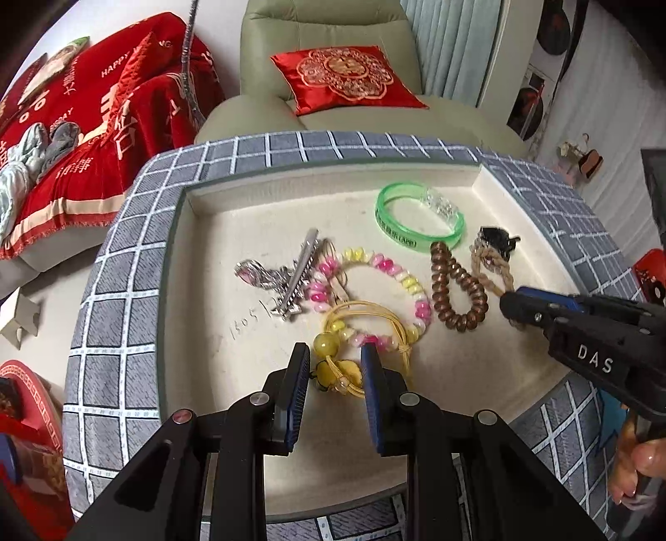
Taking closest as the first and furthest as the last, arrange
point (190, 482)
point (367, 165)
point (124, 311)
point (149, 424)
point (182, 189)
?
point (190, 482) < point (149, 424) < point (124, 311) < point (182, 189) < point (367, 165)

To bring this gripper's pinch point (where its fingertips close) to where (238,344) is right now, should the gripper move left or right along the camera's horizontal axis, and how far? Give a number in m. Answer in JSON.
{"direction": "left", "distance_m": 0.054}

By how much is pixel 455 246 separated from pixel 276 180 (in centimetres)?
15.1

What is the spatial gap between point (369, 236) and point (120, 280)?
198 millimetres

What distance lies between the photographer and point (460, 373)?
132mm

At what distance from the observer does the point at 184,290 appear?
0.461 feet

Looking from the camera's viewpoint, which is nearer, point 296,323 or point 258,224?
point 296,323

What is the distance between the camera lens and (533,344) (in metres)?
0.145

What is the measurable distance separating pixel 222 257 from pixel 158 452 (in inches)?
5.41

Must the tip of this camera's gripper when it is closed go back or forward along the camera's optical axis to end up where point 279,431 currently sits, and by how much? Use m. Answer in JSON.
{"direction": "back", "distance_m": 0.063}

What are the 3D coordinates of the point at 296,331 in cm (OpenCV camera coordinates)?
(-2.2, 2.6, 14.0)

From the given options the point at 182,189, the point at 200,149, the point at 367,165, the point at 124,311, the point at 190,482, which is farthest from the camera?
the point at 200,149

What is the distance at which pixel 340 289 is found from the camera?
0.494 feet

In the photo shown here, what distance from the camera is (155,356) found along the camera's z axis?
0.093m

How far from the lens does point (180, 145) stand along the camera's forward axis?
1.709ft

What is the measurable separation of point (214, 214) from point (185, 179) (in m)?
0.085

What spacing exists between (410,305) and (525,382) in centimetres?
10.1

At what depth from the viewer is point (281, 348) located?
134mm

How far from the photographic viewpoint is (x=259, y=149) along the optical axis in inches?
10.26

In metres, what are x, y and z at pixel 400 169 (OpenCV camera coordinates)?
(0.057, -0.102, 0.208)

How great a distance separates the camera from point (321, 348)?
12.3 centimetres

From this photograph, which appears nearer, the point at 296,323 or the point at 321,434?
the point at 321,434

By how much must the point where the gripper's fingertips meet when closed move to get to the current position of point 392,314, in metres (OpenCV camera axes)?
(0.032, -0.018, 0.013)

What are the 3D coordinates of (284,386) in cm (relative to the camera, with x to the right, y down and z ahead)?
(-1.9, 3.7, 8.6)

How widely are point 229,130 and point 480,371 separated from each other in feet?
1.836

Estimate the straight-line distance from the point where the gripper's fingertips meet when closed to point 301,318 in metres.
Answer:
0.029
